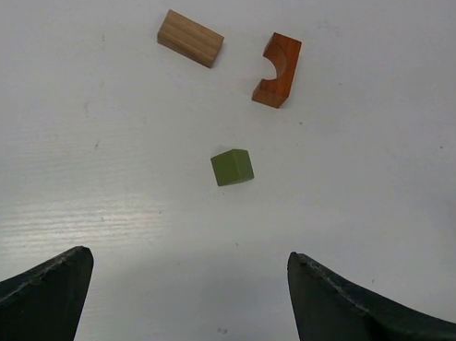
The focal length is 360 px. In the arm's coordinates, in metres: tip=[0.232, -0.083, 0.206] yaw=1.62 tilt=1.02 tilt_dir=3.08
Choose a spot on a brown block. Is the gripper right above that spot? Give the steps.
Brown block: at (180, 34)
Where the gripper would land: (161, 261)
Offset right in the picture ≈ 0.013 m
Offset up in the picture ≈ 0.217 m
Picture right, in the arm's axes = (cos(yaw), sin(yaw)) = (cos(1.62), sin(1.62)) = (-0.049, 0.999)
Picture up, in the arm's axes = (-sin(yaw), cos(yaw)) = (-0.999, -0.049)
Move = offset right × picture right + offset up × picture up = 0.013 × (-0.049, 0.999) + 0.217 × (-0.999, -0.049) = (-0.217, 0.002) m
New position = tip + move = (0.232, -0.083) + (-0.217, 0.002) = (0.015, -0.081) m
Distance to move = √((-0.217)² + 0.002²) = 0.217 m
Lined up (within 0.02 m)? 0.217 ≥ 0.02, so no
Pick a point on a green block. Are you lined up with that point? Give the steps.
Green block: at (232, 166)
Where the gripper would land: (161, 261)
Offset right in the picture ≈ 0.063 m
Offset up in the picture ≈ 0.089 m
Picture right, in the arm's axes = (cos(yaw), sin(yaw)) = (cos(1.62), sin(1.62)) = (-0.049, 0.999)
Picture up, in the arm's axes = (-sin(yaw), cos(yaw)) = (-0.999, -0.049)
Move = offset right × picture right + offset up × picture up = 0.063 × (-0.049, 0.999) + 0.089 × (-0.999, -0.049) = (-0.092, 0.059) m
New position = tip + move = (0.232, -0.083) + (-0.092, 0.059) = (0.140, -0.024) m
Distance to move = √((-0.092)² + 0.059²) = 0.109 m
Lined up (within 0.02 m)? 0.109 ≥ 0.02, so no
